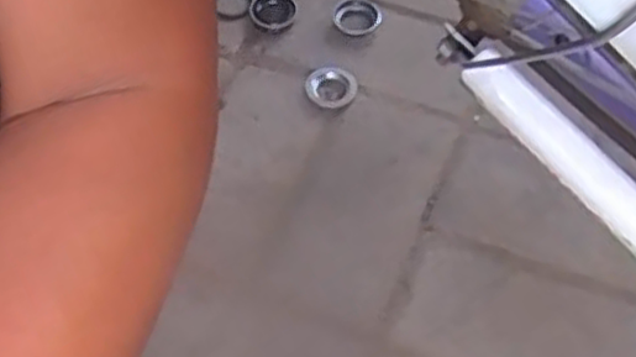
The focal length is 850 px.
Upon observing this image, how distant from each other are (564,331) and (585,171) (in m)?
0.212

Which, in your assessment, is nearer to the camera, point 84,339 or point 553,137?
point 84,339

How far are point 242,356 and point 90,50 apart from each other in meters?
0.339

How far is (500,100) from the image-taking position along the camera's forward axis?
0.414 m

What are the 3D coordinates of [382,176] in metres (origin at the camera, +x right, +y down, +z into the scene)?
(0.049, -0.002, 0.652)

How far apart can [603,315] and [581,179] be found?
227mm

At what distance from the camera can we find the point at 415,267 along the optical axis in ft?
2.006

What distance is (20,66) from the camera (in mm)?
280

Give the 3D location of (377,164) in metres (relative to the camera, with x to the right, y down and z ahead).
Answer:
(0.046, -0.010, 0.657)

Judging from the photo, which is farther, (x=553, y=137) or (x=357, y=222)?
(x=357, y=222)

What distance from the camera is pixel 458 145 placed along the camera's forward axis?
26.37 inches

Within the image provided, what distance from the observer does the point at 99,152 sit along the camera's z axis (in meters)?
0.278

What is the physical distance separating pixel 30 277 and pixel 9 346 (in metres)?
0.022

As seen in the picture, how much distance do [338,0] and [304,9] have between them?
0.106 feet

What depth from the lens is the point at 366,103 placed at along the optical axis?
27.28 inches

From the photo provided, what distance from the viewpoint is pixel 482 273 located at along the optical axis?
60.2 cm

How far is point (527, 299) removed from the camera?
0.587m

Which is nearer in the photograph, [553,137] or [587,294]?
[553,137]

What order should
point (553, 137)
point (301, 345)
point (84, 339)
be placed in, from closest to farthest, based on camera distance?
point (84, 339)
point (553, 137)
point (301, 345)

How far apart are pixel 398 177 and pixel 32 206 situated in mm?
410

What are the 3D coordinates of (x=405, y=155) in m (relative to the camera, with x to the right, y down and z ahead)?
(0.068, -0.018, 0.662)

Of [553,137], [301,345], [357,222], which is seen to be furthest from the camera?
[357,222]

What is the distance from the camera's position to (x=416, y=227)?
2.064 ft
